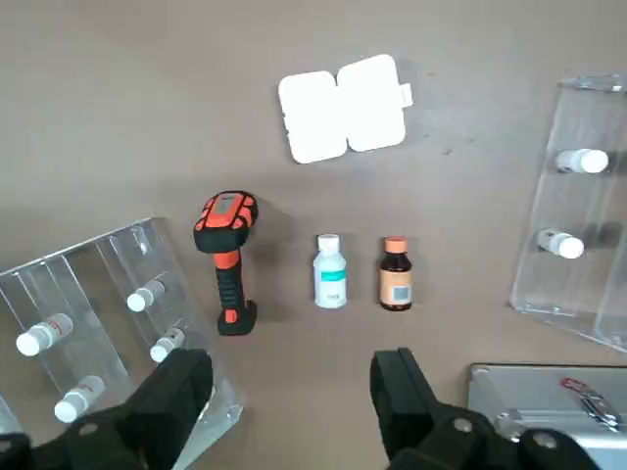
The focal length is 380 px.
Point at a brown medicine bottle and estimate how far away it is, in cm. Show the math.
Pixel: (395, 298)
Endpoints: (396, 237), (396, 310)
Span in pixels = 310 - 237 = 73 px
Real span ≈ 10.2 cm
Depth = focal length · real span / span in pixels = 380 · 10.2 / 73 = 53.1 cm
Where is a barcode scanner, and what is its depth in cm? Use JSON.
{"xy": [225, 224], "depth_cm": 45.6}
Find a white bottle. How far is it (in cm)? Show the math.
Pixel: (329, 263)
Endpoints: (328, 234), (331, 307)
Span in pixels = √((331 - 328)² + (307 - 234)²) = 73 px
Real span ≈ 10.3 cm
Depth = focal length · real span / span in pixels = 380 · 10.3 / 73 = 53.6 cm
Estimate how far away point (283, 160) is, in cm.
53.0
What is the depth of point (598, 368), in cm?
55.5
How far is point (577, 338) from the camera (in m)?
0.56
